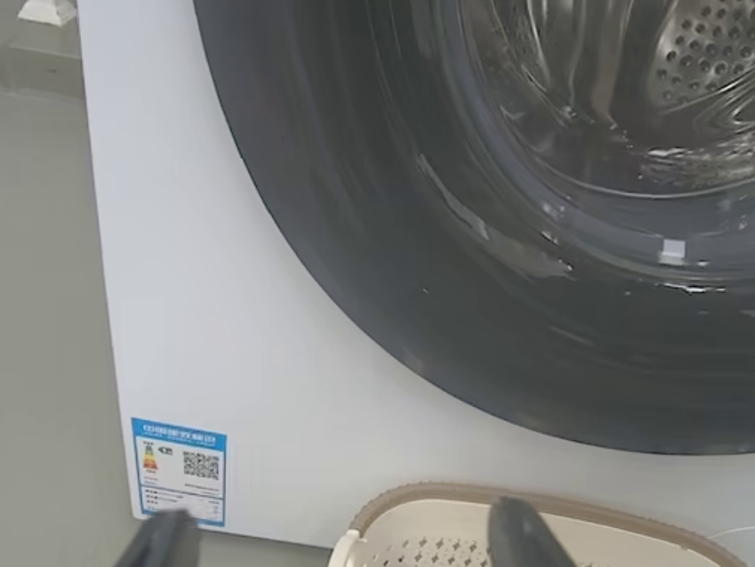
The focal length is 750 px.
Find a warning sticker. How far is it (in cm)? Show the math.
Position in the image: (175, 452)
Edges: (135, 466), (224, 479)
Size in the image = √((224 − 135)² + (479 − 466)²) = 90 px
Physical size ≈ 6.3 cm
Distance = focal length × physical size ÷ size in the image = 750 × 6.3 ÷ 90 = 52.5 cm
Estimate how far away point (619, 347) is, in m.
0.393
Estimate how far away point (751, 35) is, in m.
0.352
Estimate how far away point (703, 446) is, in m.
0.421
